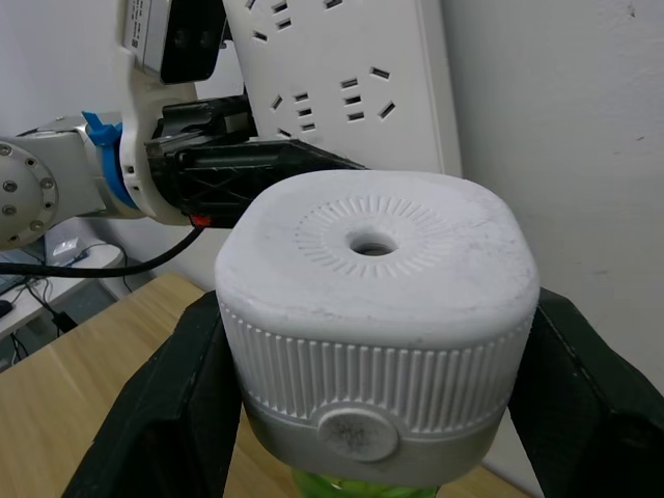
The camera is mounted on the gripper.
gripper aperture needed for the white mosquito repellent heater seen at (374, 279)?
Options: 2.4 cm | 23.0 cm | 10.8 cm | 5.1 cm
5.1 cm
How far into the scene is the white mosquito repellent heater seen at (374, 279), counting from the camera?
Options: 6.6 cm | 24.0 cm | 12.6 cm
6.6 cm
